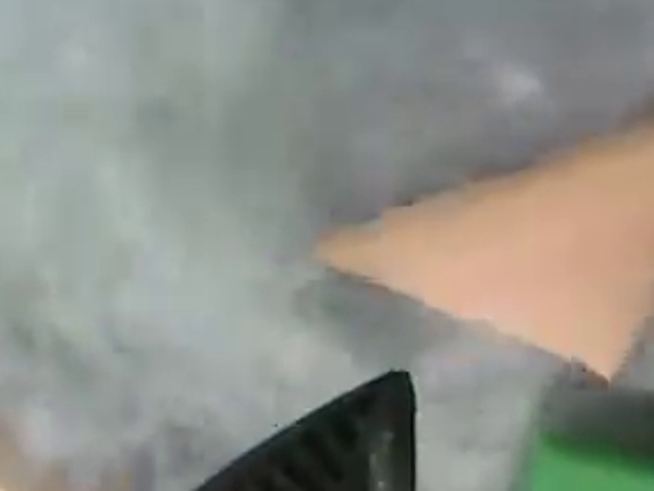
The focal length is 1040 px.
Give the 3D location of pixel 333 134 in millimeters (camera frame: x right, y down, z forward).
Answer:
(1, -12, 115)

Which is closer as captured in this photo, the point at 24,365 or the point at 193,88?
the point at 193,88

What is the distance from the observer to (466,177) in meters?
0.114

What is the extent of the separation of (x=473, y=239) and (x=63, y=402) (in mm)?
59

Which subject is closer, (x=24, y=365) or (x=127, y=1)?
(x=127, y=1)

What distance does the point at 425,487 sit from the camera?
0.134 meters

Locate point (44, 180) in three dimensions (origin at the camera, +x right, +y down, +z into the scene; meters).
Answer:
(-0.032, -0.008, 0.125)

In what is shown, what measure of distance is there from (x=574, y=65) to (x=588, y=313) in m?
0.027

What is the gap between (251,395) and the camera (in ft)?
0.435

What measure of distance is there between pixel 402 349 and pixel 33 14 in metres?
0.056

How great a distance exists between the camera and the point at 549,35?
105 millimetres

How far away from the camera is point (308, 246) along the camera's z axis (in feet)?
0.399

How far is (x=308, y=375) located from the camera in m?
0.130

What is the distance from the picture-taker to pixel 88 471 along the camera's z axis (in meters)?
0.141

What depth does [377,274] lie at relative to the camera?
0.389ft

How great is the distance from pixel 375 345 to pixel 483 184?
25 mm

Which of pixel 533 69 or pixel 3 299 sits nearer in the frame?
pixel 533 69

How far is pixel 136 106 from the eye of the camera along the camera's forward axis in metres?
0.118

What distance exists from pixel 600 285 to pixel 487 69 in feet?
0.087

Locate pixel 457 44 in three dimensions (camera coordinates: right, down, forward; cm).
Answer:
(1.4, -2.1, 10.8)

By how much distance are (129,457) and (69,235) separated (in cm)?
3.2
